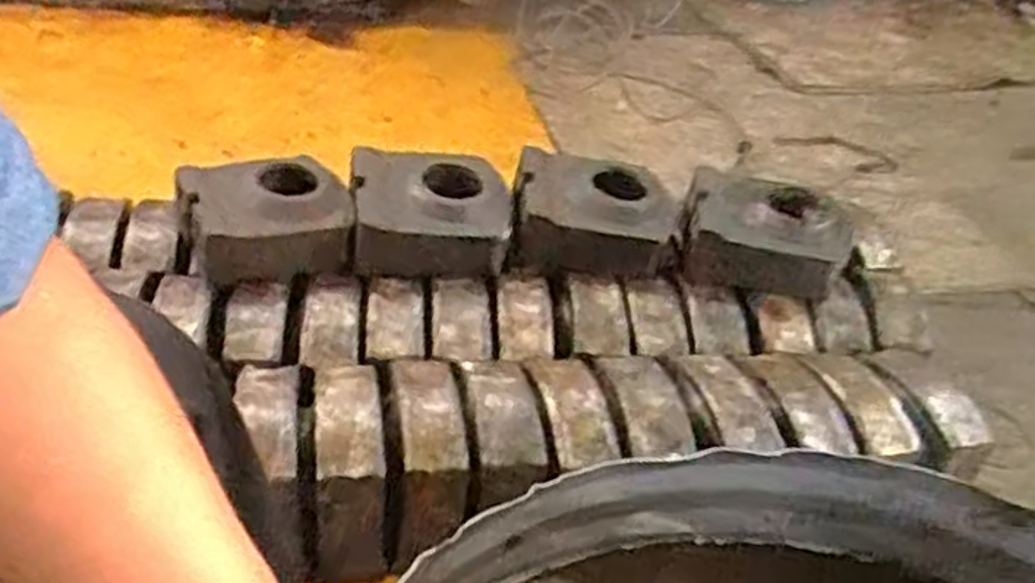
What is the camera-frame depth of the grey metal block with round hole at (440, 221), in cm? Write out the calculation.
Opposite edges: (354, 211), (511, 211)
True size across the view ≈ 18.5 cm
Size in the image = 511 − 354 = 157 px
Focal length ≈ 960 px
Depth = focal length × true size ÷ size in the image = 960 × 18.5 ÷ 157 = 113.1 cm
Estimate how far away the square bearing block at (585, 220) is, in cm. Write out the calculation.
Opposite edges: (515, 209), (679, 209)
True size across the view ≈ 20.2 cm
Size in the image = 679 − 515 = 164 px
Depth = focal length × true size ÷ size in the image = 960 × 20.2 ÷ 164 = 118.2 cm
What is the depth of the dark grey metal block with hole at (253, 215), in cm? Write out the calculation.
Opposite edges: (180, 219), (354, 219)
True size across the view ≈ 19.7 cm
Size in the image = 354 − 180 = 174 px
Depth = focal length × true size ÷ size in the image = 960 × 19.7 ÷ 174 = 108.7 cm
